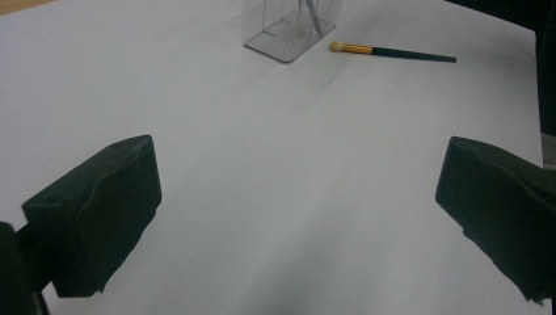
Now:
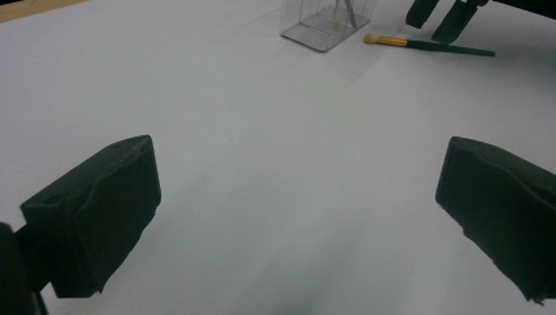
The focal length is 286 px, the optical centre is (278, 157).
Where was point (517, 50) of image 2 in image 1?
[477, 55]
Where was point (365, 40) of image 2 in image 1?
[330, 48]
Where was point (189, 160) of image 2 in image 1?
hidden
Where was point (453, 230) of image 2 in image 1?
[425, 254]
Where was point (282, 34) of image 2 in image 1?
[245, 44]
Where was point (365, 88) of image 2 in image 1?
[332, 100]
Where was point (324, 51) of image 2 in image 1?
[289, 62]
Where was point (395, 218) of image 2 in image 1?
[367, 246]
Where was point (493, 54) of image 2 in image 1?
[455, 60]
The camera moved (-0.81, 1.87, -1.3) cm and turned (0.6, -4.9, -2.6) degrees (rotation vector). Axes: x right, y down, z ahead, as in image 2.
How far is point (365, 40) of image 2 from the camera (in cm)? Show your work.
In image 1: (330, 48)
Lens distortion: small
Without the rotation = (330, 48) rotated by (-0.6, 4.9, 2.6) degrees = (360, 52)
Parallax in y = 52 - 40 = 12 px
Pixels from centre = 52 - 157 = -105 px
Depth = (focal length * move down - pixels from centre * move ahead) / parallax = (286 * 1.87 - (-105) * (-1.3)) / 12 = (534.82 - 136.5) / 12 = 398.32 / 12 = 33.2 cm
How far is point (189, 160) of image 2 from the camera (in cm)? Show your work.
In image 1: hidden, so can't triangulate
Estimated depth ≈ 18.9 cm
